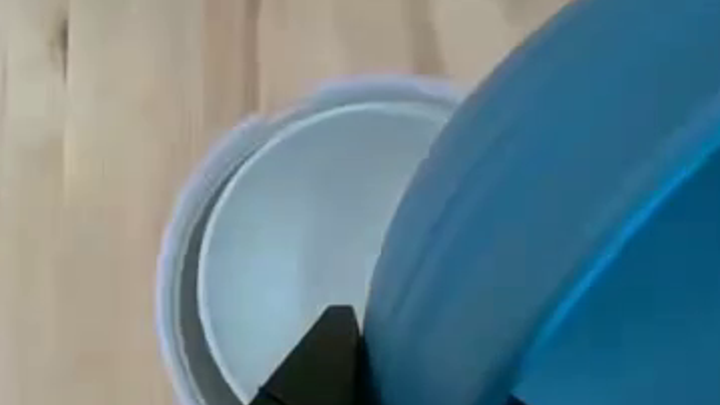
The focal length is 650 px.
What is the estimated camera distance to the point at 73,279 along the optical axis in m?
0.375

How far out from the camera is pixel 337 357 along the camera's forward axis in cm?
8.3

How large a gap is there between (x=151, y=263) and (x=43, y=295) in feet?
0.231

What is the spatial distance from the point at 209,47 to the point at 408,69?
126 mm

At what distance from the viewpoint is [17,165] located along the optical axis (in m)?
0.399

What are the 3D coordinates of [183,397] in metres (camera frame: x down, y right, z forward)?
(0.082, -0.074, 0.262)

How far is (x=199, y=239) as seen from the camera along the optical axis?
0.949 feet

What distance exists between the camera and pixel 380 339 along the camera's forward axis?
0.284 feet

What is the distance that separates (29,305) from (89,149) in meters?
0.103

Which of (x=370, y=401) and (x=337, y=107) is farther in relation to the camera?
(x=337, y=107)

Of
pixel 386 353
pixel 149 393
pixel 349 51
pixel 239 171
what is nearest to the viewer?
pixel 386 353

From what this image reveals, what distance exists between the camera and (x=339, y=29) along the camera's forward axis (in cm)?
40.7

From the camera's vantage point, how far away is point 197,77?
0.406 meters

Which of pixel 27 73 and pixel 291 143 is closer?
pixel 291 143

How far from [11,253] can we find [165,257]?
6.53 inches

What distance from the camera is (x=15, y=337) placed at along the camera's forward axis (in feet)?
1.206

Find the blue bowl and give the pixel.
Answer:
[702, 251]

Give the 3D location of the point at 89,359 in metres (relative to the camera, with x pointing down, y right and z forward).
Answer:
(0.091, -0.157, 0.361)
